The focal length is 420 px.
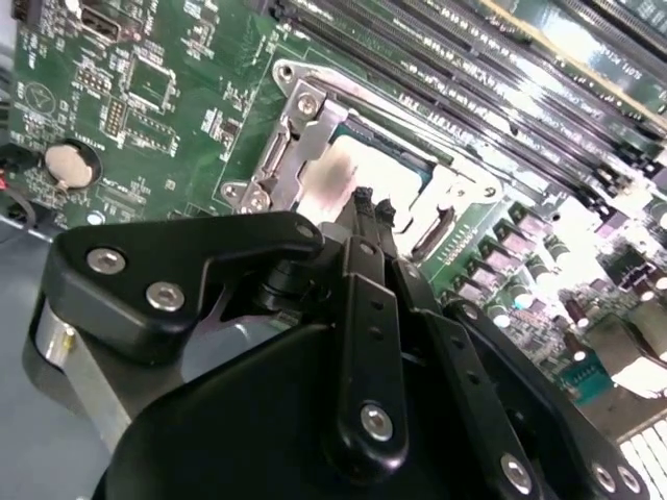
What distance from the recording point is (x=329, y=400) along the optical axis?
0.217 ft

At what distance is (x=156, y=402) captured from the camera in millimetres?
59

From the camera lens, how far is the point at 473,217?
17.7cm

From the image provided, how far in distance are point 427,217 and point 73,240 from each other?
132 mm

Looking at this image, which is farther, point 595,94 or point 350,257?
point 595,94

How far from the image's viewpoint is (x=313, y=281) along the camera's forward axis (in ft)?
0.368

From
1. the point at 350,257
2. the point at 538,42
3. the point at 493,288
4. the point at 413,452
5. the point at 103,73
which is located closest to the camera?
the point at 413,452

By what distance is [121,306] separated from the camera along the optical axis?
6.6 cm

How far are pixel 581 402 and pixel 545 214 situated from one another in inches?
4.46

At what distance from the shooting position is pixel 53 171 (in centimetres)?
17.7

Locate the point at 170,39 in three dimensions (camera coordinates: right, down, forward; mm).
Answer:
(-59, -77, 151)

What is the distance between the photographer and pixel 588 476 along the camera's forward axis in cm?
7.6

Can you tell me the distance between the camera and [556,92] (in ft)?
0.481

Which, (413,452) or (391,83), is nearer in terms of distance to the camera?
(413,452)

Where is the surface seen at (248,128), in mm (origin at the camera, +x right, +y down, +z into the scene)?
(-33, -48, 166)

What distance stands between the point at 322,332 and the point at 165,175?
0.128 metres

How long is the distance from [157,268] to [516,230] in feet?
0.490

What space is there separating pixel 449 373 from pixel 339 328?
0.023m

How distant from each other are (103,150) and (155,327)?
0.141m

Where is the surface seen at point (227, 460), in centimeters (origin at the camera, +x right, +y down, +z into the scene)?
(-1.4, 2.9, 5.5)

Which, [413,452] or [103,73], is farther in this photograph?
[103,73]

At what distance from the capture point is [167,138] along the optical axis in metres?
0.171

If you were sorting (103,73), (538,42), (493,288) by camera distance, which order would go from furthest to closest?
(493,288) → (103,73) → (538,42)
